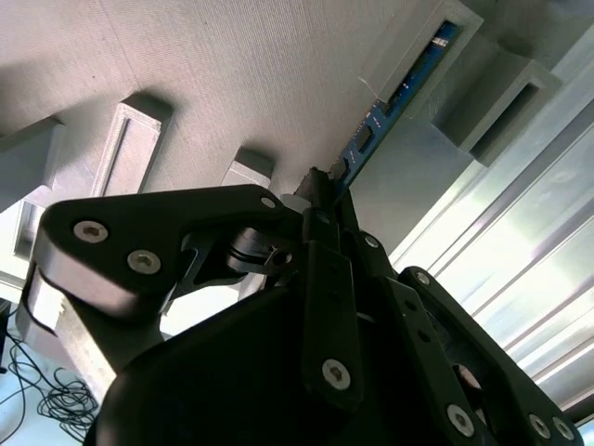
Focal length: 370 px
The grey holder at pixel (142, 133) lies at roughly 5.6 inches from the camera.
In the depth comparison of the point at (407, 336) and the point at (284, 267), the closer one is the point at (407, 336).
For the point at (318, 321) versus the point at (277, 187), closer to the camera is the point at (318, 321).
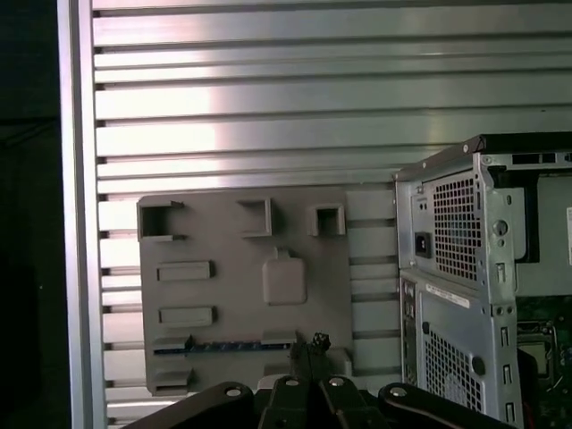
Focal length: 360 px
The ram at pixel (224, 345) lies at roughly 14.2 inches from the camera.
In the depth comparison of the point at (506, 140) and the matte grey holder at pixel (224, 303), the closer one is the point at (506, 140).
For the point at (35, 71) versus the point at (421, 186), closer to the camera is the point at (421, 186).
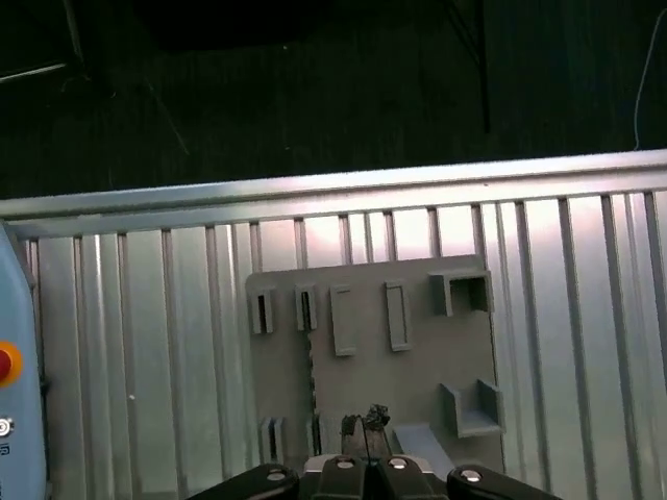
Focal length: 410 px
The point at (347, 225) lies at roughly 14.6 inches from the camera.
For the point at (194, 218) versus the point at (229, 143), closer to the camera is the point at (194, 218).
